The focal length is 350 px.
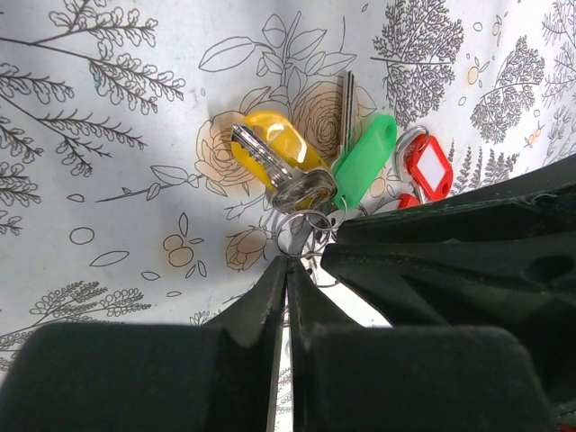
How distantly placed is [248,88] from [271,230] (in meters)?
0.06

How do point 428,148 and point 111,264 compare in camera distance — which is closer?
point 111,264

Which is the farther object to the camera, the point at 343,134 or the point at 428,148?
the point at 428,148

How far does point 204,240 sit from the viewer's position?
0.13m

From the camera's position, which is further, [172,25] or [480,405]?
[172,25]

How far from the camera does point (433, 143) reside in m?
0.18

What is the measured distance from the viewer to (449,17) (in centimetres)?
15.9

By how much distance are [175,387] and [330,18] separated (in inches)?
5.19

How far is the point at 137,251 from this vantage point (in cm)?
11.5

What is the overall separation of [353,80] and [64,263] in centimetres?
12.1

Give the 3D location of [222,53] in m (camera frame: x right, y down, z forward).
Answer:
(-0.021, -0.052, 0.109)

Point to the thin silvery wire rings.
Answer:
(303, 229)

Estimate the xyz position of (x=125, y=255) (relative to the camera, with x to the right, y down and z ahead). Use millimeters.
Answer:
(-53, 11, 113)

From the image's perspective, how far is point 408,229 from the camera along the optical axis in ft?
0.42

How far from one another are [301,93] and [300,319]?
3.32 inches

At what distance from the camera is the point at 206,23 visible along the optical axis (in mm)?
104

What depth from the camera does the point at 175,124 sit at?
108 mm

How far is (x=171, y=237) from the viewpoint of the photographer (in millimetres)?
120
